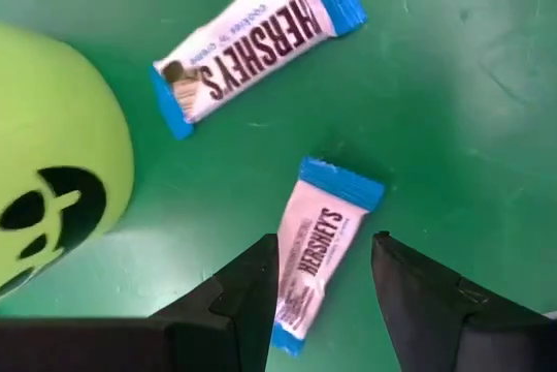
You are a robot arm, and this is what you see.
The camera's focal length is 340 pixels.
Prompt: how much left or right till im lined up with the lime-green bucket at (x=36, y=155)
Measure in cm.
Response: 10.2 cm left

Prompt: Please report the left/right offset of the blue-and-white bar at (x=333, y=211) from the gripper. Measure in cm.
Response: 0.5 cm right

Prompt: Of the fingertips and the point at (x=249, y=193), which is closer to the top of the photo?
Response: the point at (x=249, y=193)

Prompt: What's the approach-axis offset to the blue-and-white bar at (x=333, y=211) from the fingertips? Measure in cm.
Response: about 2.5 cm

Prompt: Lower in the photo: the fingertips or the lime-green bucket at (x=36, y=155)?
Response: the fingertips

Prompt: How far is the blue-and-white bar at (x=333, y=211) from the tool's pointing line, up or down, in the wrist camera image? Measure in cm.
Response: 0.2 cm up

